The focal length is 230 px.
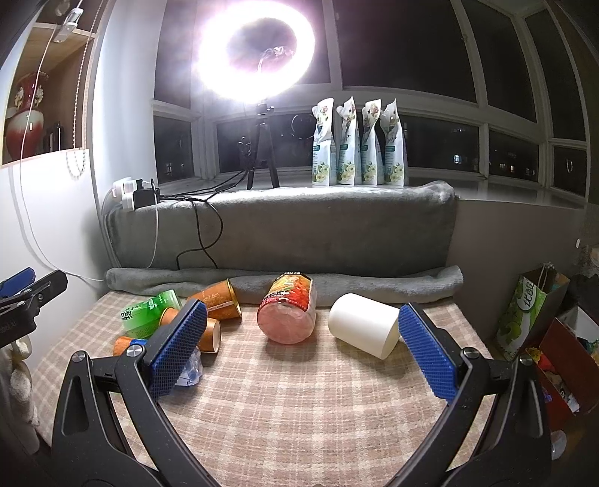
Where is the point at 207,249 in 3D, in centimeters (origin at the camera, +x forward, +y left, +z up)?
(43.6, 18.9, -2.4)

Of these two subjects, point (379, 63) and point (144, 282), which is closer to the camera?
point (144, 282)

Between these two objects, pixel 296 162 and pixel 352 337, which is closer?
pixel 352 337

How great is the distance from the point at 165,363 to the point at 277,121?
1.17 metres

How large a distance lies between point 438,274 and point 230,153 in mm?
1115

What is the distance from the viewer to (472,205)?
360 mm

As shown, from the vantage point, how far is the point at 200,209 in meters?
0.41

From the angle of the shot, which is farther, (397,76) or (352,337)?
(397,76)

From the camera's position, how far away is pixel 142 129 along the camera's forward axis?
595 mm

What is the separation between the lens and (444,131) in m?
0.97

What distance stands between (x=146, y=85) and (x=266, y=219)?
2.402 feet

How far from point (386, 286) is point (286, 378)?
22.1 cm

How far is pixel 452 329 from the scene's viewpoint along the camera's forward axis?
0.950 ft

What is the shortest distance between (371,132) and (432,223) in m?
0.26

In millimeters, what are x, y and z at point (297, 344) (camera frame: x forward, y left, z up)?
(316, 6, -158)

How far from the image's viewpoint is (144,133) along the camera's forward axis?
23.88 inches

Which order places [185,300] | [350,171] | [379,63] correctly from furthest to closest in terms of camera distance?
[379,63] → [350,171] → [185,300]

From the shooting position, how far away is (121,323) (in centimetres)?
33.0

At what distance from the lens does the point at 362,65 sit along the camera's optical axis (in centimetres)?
89.2

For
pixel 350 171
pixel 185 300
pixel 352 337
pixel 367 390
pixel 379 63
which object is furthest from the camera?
pixel 379 63

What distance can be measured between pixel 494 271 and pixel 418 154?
829 mm

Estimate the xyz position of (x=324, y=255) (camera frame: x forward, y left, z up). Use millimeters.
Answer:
(421, -41, -33)

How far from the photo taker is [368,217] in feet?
1.28
